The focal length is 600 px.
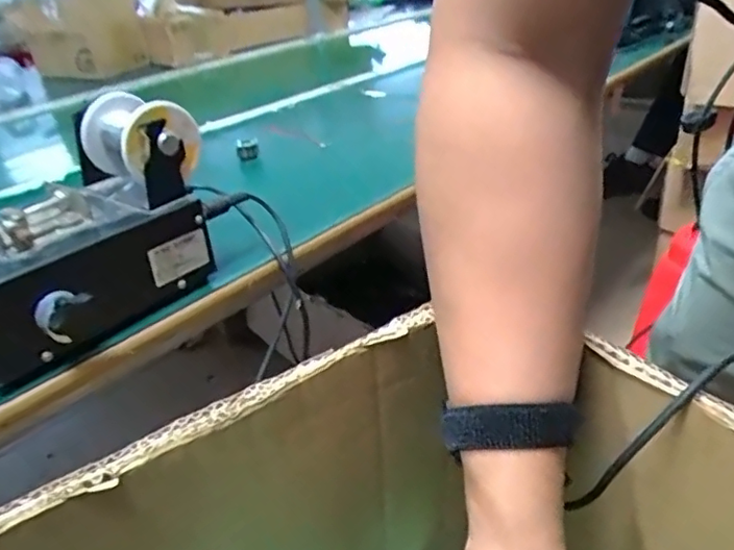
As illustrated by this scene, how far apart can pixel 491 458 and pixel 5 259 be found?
0.326m

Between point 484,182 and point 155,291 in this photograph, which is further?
point 155,291

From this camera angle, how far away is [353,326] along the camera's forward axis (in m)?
1.372

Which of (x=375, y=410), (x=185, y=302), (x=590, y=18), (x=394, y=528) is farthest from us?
(x=185, y=302)

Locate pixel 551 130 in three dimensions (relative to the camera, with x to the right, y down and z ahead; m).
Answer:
(0.084, -0.066, 0.274)

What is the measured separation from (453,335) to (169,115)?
279mm

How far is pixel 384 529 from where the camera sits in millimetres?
420

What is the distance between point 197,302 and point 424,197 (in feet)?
0.818

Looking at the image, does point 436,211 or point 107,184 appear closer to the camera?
point 436,211

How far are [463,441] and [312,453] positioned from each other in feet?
0.322

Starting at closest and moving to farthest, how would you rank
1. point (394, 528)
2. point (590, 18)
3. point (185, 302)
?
point (590, 18) < point (394, 528) < point (185, 302)

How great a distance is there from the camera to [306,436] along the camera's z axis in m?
0.339

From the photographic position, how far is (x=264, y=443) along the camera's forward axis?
31.9cm

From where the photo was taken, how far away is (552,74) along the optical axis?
271 millimetres

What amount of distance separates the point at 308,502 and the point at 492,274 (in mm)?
192

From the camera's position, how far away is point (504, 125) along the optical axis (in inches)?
10.54

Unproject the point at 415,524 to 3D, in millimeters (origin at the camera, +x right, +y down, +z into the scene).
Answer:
(35, 183, 439)

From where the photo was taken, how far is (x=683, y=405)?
29.0 centimetres

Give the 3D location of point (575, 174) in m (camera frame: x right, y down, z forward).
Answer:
(0.098, -0.047, 0.282)

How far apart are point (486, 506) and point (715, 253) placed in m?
0.335

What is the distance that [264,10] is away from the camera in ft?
5.569

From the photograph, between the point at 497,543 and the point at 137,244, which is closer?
the point at 497,543

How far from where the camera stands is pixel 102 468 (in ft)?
0.887
